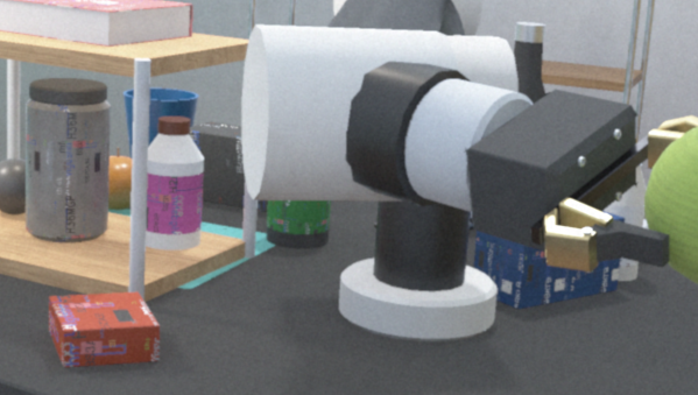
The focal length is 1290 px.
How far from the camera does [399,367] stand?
0.992 m

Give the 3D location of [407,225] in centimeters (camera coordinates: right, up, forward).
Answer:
(4.8, -2.3, 105.9)

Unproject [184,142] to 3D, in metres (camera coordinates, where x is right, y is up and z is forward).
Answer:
(-0.153, 0.051, 1.197)

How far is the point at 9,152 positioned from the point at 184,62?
34.6cm

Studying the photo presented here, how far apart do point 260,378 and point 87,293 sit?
23.2 cm

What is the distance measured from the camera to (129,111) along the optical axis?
1.498 m

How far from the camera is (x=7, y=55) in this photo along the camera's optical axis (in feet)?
3.616

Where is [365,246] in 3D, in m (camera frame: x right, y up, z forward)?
(0.017, -0.050, 1.319)

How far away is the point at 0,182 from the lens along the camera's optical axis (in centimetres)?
125.9

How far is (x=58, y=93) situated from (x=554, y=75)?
4.629 ft

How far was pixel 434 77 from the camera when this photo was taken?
0.705m

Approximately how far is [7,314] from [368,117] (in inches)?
18.62

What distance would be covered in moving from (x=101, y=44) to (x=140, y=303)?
24.2 cm

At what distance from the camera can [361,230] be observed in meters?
1.380

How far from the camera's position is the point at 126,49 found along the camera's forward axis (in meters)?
1.094

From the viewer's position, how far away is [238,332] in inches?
41.11

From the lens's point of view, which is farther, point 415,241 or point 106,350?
point 415,241

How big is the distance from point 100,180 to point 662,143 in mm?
665

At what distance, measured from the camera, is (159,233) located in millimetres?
1201
